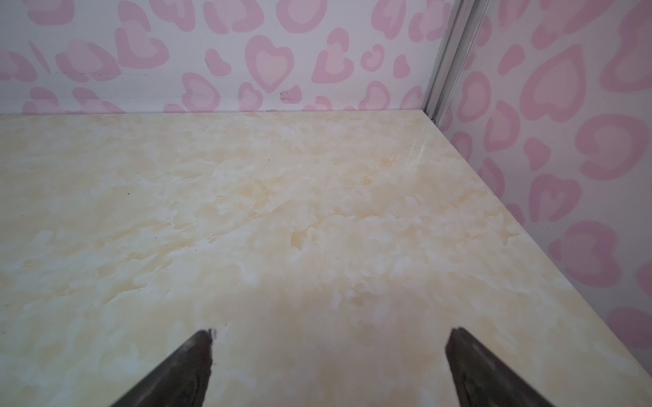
Input: How far is the surface at (x=326, y=164) from where the picture was taken? Reply in plain English.
Output: Maybe 30.8cm.
Input: Out of the surface at (x=505, y=136) and the surface at (x=551, y=226), which is closer in? Reply in plain English.
Output: The surface at (x=551, y=226), it seems.
Input: Estimate the distance from the camera to the surface at (x=78, y=130). Reply in plain English.
Output: 32.5cm or so.
